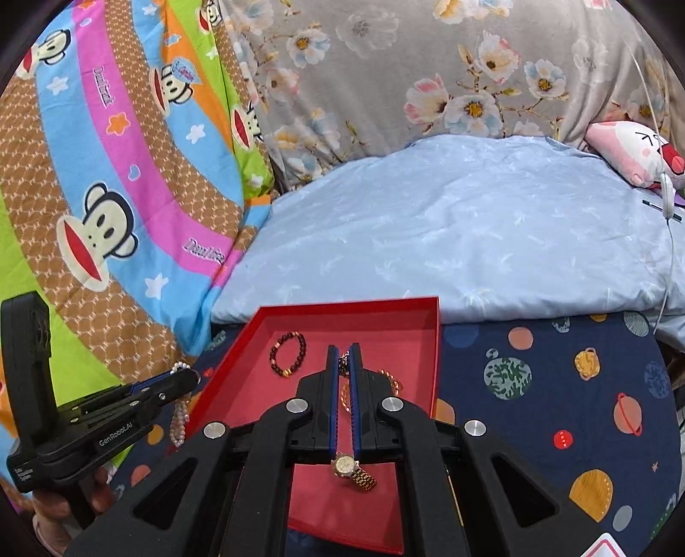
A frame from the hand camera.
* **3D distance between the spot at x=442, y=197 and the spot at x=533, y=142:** 577 millimeters.
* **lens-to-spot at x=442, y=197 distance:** 515 millimeters.
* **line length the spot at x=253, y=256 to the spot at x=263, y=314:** 219 millimeters.
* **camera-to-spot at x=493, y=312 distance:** 258 millimeters.
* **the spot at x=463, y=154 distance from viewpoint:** 726 millimeters.
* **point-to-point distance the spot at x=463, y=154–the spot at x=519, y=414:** 812 millimeters.
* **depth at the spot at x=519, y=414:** 177 millimeters.
